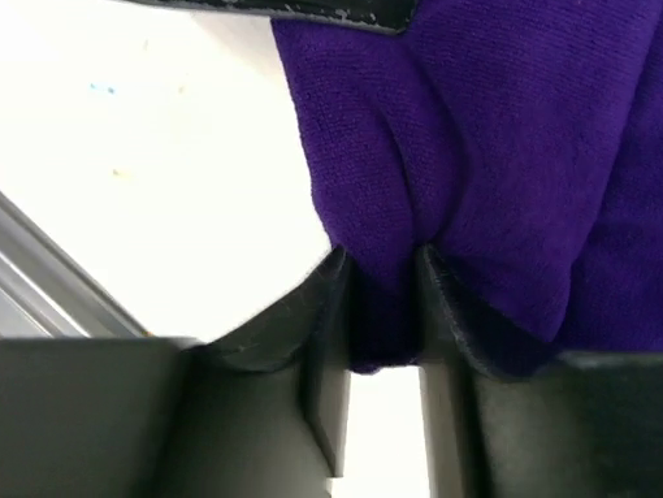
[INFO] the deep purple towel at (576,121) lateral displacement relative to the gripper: Right 5.0 cm
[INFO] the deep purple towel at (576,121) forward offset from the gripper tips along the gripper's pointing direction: 1.8 cm
